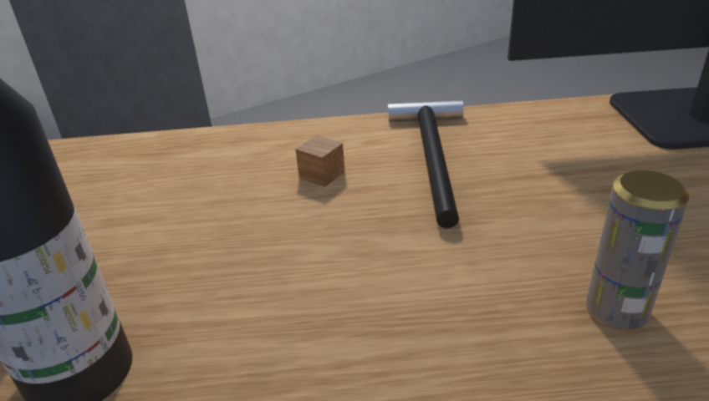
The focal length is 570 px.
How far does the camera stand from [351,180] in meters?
0.720

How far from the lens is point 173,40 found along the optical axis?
6.611 feet

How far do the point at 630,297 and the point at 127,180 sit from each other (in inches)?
24.03

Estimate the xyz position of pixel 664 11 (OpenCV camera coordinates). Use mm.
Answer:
(393, -240, 717)

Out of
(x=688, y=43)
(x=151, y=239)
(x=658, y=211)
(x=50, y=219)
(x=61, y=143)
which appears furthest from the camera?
(x=61, y=143)

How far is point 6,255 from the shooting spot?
0.363 meters

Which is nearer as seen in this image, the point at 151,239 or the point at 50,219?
the point at 50,219

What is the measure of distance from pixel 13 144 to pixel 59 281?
0.104m

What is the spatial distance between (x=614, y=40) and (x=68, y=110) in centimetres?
199.3

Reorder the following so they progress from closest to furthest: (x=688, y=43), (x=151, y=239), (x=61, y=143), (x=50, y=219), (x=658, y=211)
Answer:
(x=50, y=219), (x=658, y=211), (x=151, y=239), (x=688, y=43), (x=61, y=143)

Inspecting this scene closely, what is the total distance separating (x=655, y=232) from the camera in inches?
16.76

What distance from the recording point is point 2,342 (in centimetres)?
40.2

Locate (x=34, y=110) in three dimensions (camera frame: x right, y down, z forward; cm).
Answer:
(-20.8, -5.9, 36.9)

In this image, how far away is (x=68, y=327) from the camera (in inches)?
16.22

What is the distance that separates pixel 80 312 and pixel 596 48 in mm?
673

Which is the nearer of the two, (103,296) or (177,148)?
(103,296)

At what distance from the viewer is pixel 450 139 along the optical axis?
797mm

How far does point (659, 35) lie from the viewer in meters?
0.734

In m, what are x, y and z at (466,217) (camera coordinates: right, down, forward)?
(0.126, 0.019, 0.639)

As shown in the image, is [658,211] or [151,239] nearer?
[658,211]

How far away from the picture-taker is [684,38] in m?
0.738

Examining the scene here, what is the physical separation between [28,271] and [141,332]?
0.530 ft

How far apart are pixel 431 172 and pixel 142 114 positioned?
1.756 m
